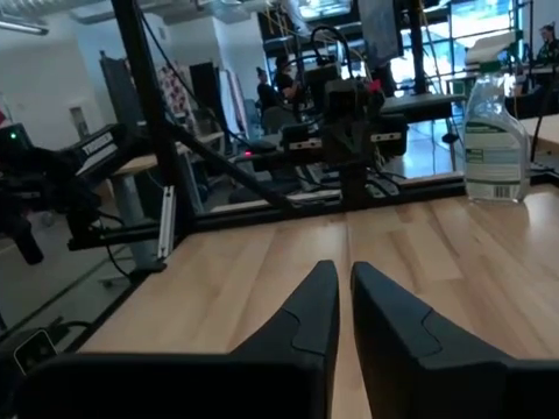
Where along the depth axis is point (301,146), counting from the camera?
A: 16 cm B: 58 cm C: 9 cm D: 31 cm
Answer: B
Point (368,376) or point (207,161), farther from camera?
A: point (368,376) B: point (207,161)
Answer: B
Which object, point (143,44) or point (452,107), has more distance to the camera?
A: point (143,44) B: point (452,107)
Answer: B
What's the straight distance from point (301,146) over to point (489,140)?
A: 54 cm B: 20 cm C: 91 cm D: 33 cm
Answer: D
